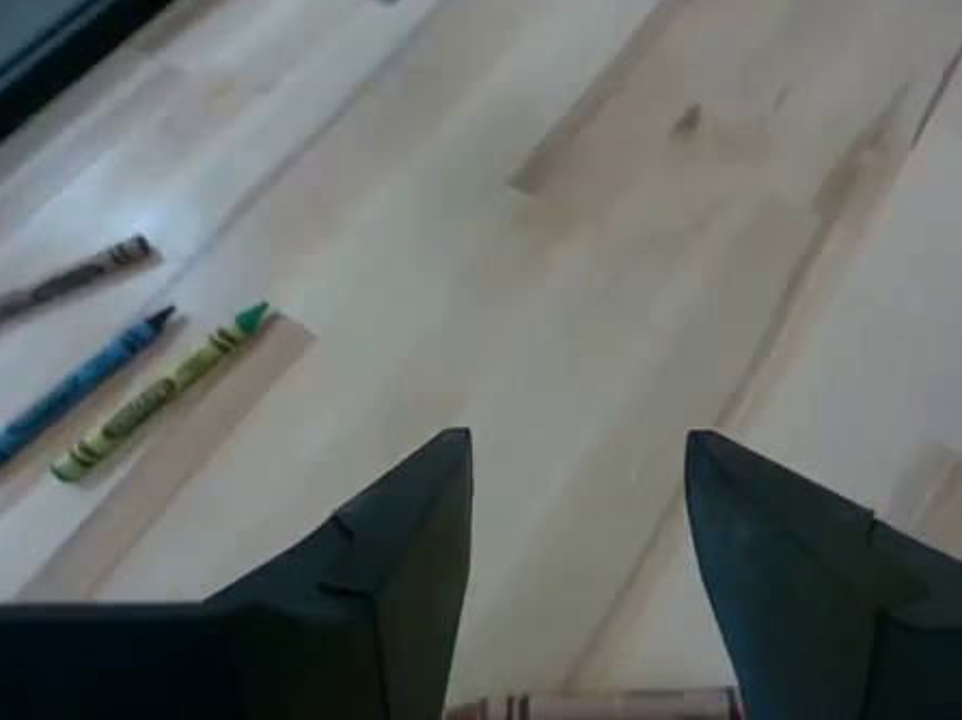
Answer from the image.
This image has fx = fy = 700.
(1) Is the separation between the green-tipped yellow-green crayon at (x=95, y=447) and the tool tip below 40 centimetres? True or false?
Solution: True
